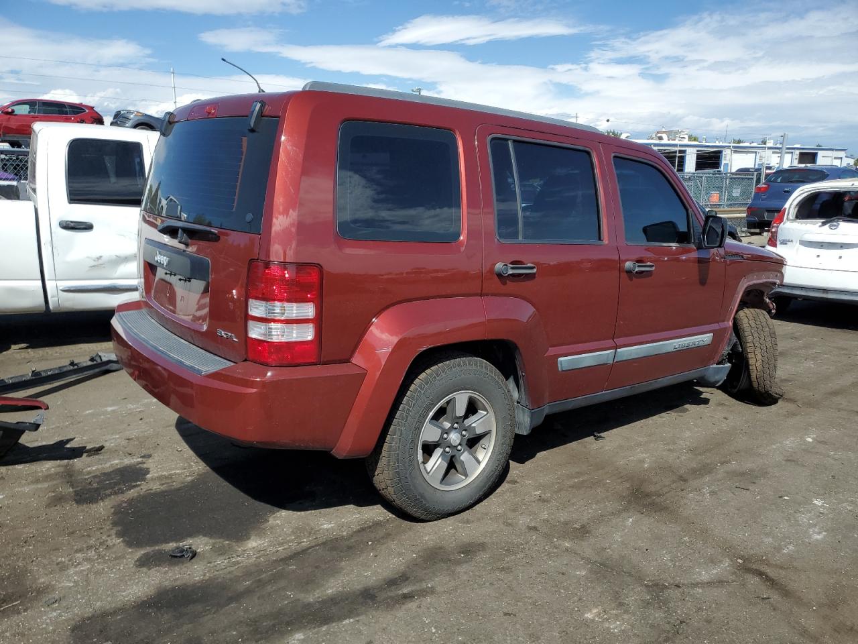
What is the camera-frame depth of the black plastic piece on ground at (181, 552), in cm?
303.7
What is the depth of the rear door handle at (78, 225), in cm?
615.6
